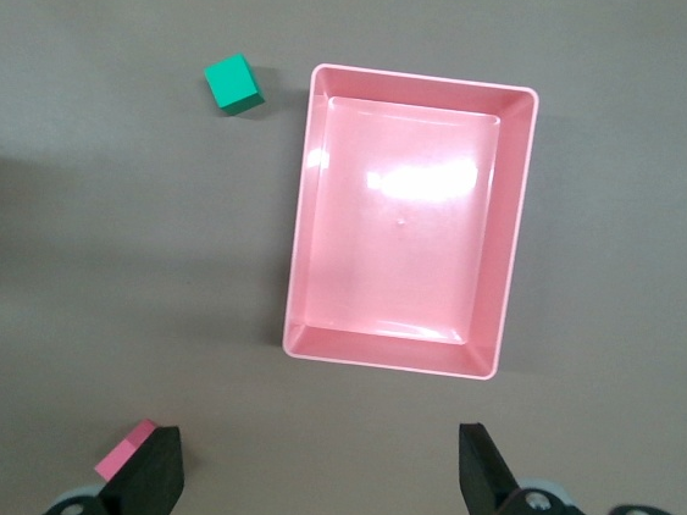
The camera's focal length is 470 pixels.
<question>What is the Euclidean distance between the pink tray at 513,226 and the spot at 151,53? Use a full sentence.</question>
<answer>The 3D distance between the pink tray at 513,226 and the spot at 151,53 comes to 491 mm.</answer>
